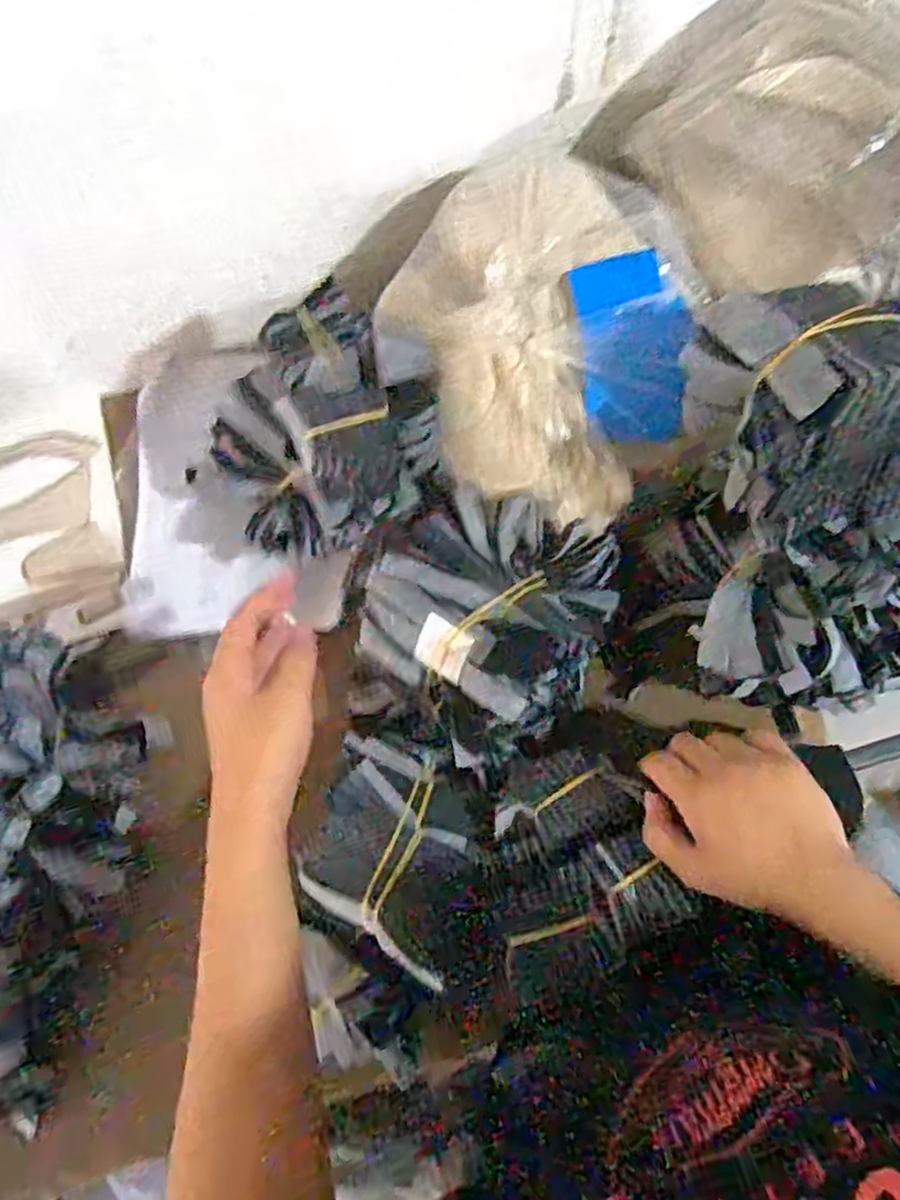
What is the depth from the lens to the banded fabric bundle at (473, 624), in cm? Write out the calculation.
Opposite edges: (375, 550), (597, 649)
Actual span across the view ~ 19.6 cm
Span in the image = sqrt((597 - 375)**2 + (649 - 550)**2) = 243 px
Focal length ~ 740 px
Depth = focal length * actual span / span in the image = 740 * 19.6 / 243 = 59.7 cm
